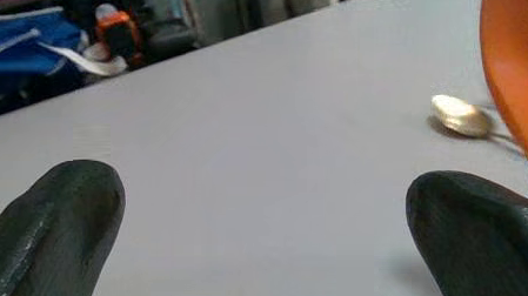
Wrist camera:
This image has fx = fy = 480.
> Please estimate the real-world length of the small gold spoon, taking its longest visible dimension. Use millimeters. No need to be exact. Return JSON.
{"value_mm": 55}
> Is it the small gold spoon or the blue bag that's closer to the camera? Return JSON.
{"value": "small gold spoon"}
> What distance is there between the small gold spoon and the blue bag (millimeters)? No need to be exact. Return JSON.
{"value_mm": 721}
